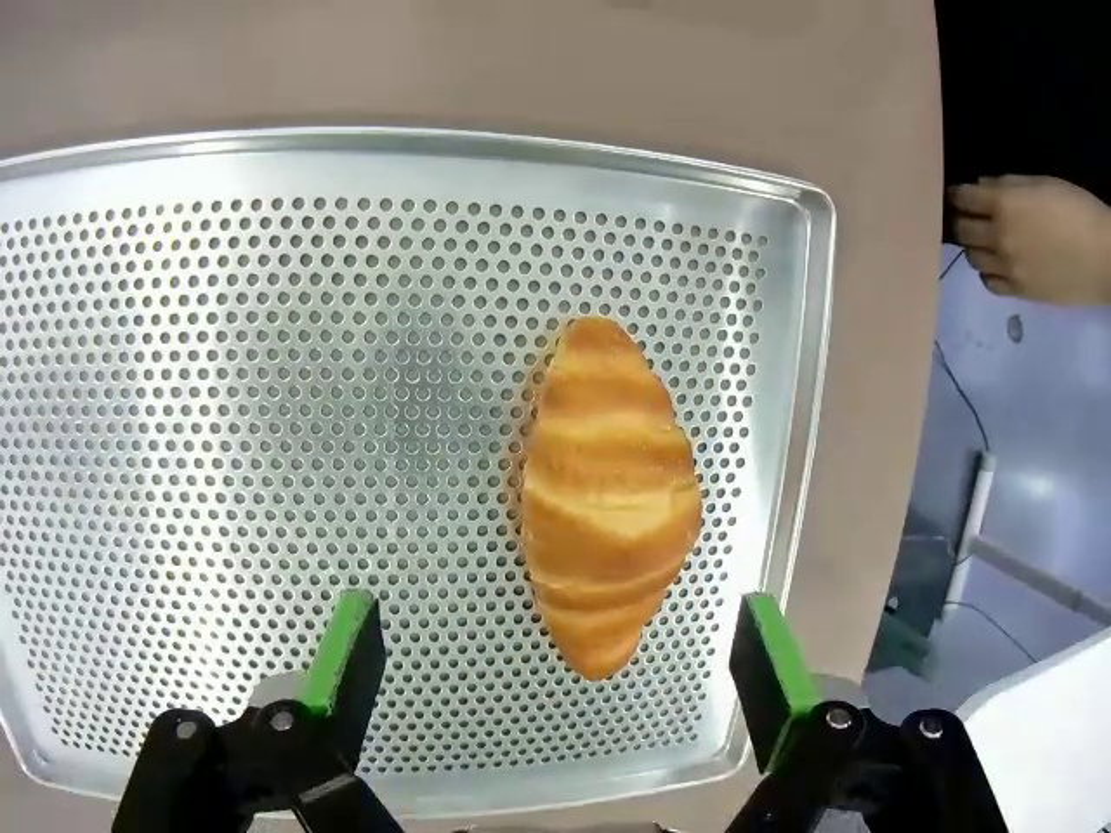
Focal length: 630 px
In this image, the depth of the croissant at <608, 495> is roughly 20.9 centimetres.
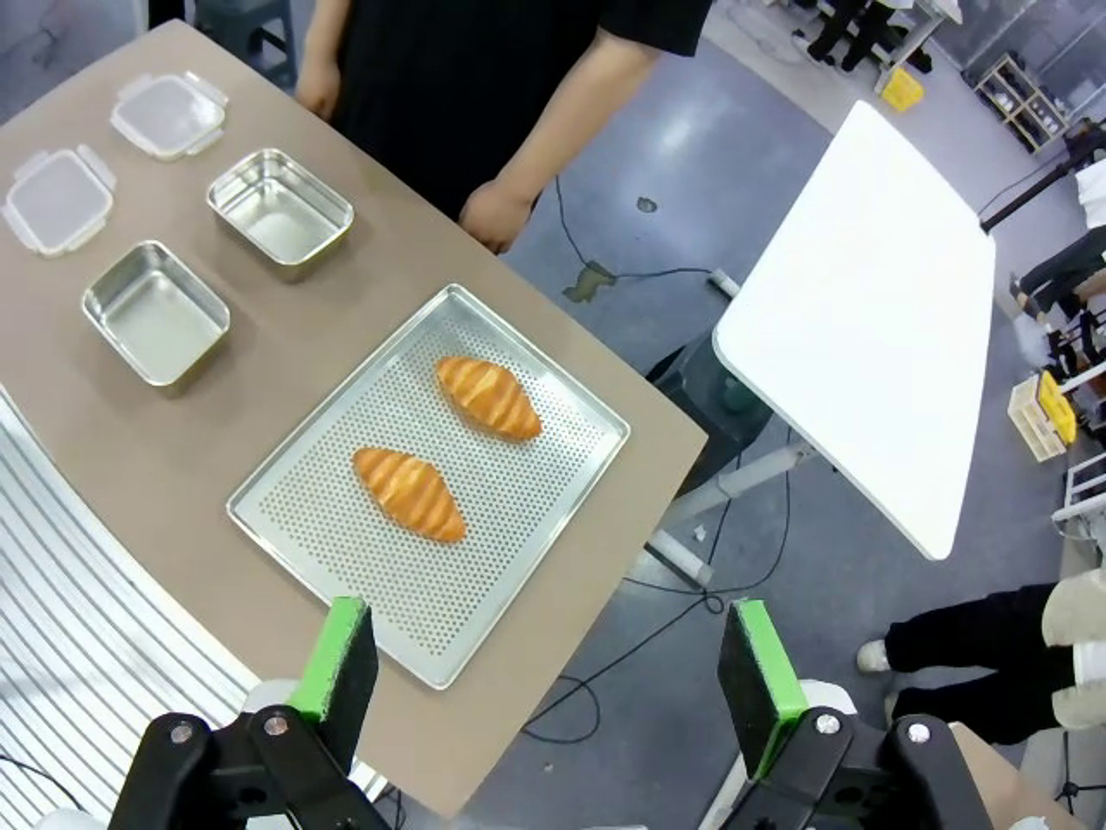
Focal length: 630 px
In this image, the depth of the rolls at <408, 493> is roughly 64.9 centimetres.
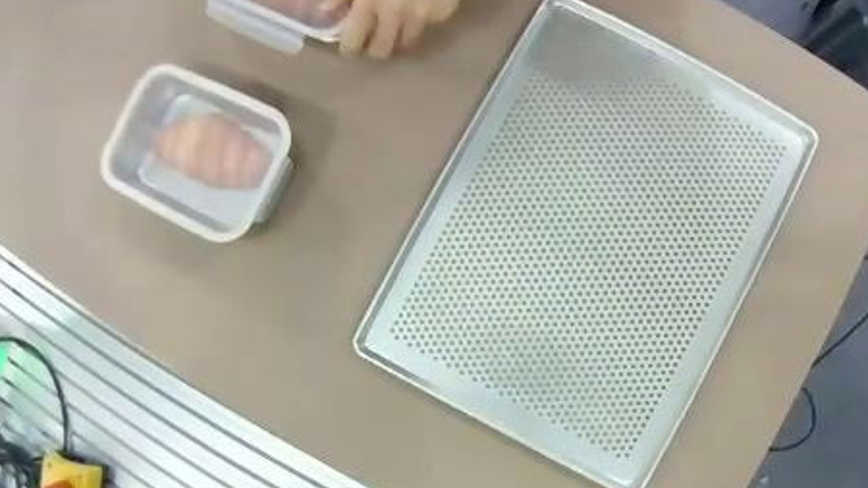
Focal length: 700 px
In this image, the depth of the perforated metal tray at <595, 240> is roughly 65.0 centimetres.
